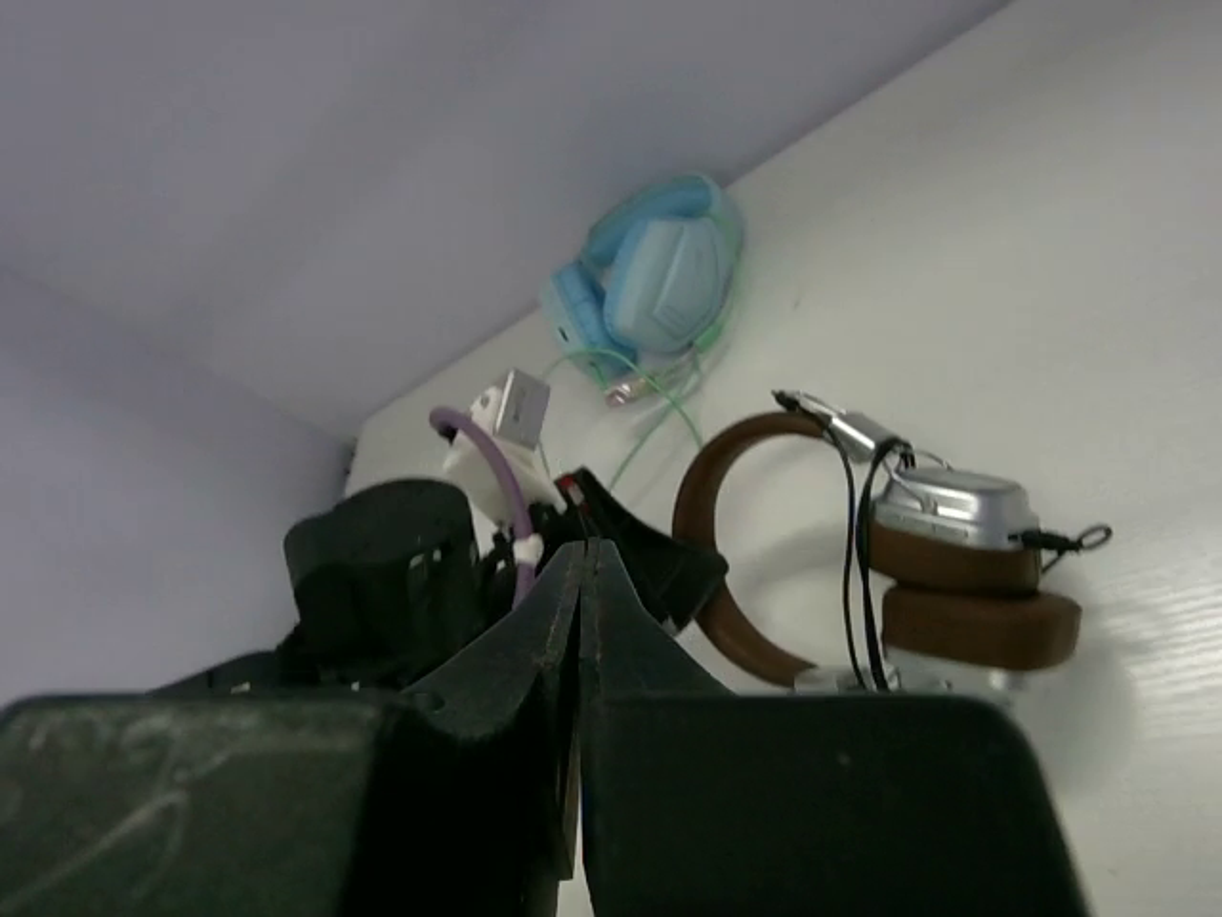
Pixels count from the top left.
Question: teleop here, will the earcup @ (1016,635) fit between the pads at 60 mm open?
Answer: yes

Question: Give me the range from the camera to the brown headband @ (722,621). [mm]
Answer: around 415 mm

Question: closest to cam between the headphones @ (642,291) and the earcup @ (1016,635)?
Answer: the earcup

